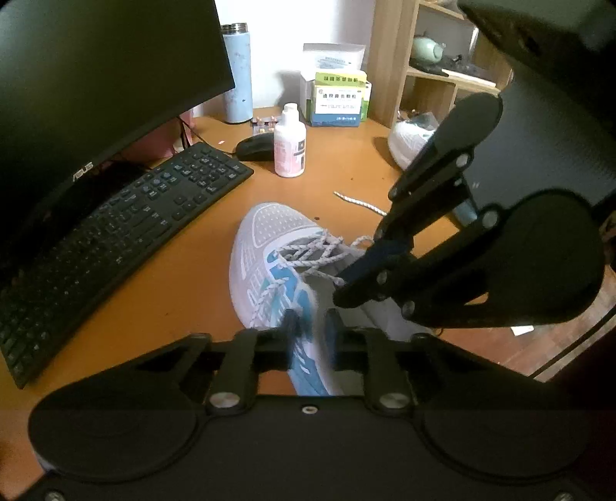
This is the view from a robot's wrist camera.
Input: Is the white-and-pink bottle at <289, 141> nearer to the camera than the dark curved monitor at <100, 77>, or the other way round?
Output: The dark curved monitor, by the look of it.
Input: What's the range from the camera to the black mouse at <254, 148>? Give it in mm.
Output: It's roughly 434mm from the lens.
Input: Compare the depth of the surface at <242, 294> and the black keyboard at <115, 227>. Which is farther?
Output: The more distant is the black keyboard at <115, 227>.
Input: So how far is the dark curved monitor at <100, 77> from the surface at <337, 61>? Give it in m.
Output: I get 0.483m.
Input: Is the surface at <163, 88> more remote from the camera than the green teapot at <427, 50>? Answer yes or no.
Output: no
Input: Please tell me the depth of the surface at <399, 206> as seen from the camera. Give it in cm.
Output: Around 14.9cm.
